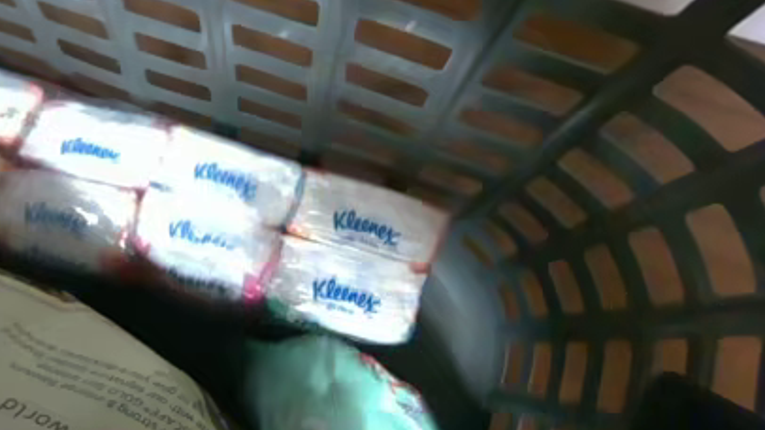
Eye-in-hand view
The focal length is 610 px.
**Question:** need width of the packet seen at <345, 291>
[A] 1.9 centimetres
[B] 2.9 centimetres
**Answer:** B

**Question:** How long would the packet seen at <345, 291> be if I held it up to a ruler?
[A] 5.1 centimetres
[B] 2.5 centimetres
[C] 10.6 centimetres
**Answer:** A

